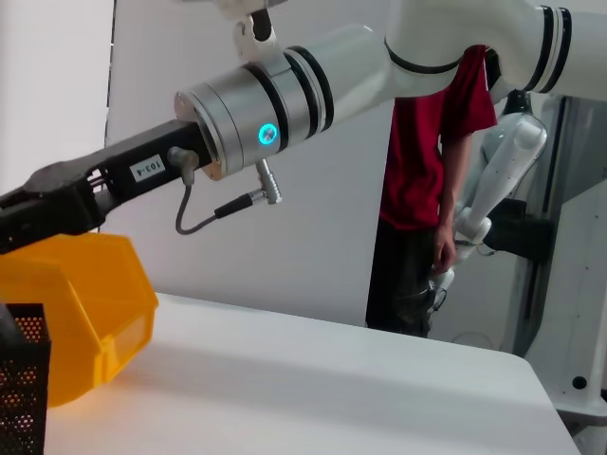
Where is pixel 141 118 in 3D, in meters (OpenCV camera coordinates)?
(-0.215, -0.155, 0.802)

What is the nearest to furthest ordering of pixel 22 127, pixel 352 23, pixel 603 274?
pixel 22 127 → pixel 352 23 → pixel 603 274

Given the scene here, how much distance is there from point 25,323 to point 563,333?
1.787 metres

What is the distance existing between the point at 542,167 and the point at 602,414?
0.799 metres

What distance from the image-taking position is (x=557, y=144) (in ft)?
6.193

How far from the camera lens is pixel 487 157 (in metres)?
1.908

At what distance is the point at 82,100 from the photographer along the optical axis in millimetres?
745

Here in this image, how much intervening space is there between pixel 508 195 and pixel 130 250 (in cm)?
170.7

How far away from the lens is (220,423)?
1.484 feet

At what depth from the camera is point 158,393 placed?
49.1cm

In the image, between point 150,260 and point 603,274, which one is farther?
point 603,274

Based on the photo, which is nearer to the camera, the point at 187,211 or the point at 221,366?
the point at 221,366

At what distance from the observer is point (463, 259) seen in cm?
183.5

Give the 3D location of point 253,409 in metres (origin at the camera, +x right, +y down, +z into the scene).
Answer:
(-0.036, 0.150, 0.484)

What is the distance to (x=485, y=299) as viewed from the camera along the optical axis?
2.140m

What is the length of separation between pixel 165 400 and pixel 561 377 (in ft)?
5.462

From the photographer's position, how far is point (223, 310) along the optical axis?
0.761 metres

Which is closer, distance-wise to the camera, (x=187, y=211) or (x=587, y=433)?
(x=187, y=211)

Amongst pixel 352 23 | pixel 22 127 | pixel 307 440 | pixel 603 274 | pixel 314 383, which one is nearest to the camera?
pixel 307 440

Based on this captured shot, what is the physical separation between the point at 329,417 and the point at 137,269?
218 millimetres

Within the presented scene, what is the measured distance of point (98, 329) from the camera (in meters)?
0.523

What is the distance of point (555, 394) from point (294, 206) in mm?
1431

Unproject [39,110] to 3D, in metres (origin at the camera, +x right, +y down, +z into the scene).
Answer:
(-0.295, -0.137, 0.667)
